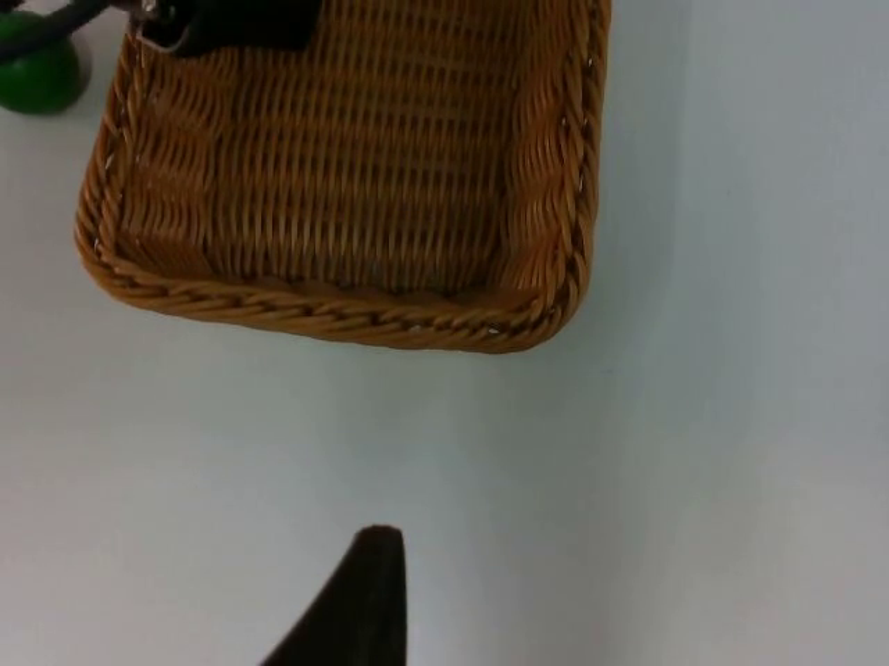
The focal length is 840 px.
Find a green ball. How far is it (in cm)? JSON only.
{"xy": [42, 83], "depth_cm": 37.6}
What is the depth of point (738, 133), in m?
0.400
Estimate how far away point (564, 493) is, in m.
0.366
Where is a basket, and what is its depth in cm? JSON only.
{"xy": [384, 186], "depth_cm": 38.8}
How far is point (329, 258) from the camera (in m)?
0.384
